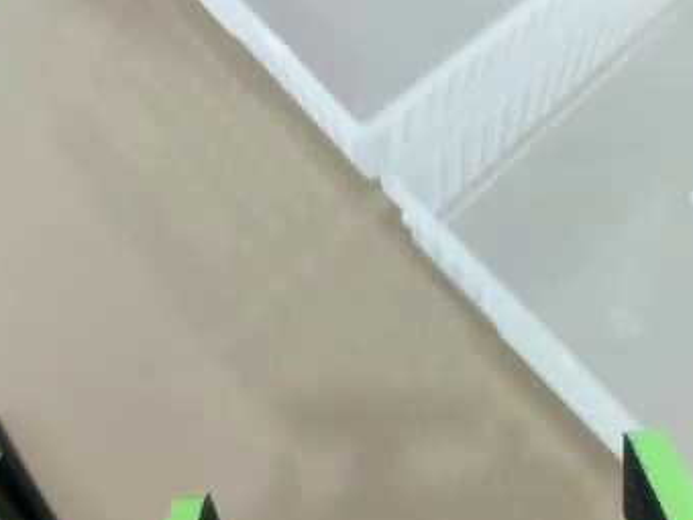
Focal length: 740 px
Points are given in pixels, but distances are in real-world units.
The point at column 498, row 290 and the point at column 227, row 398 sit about 12.9 centimetres from each other.
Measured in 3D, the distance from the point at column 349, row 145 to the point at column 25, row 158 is 17.2 centimetres.
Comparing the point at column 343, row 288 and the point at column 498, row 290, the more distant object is the point at column 343, row 288.
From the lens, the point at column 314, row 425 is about 31.0 centimetres away.
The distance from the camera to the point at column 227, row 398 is 31.3 centimetres.
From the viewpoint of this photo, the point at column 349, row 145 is 28.3 centimetres away.
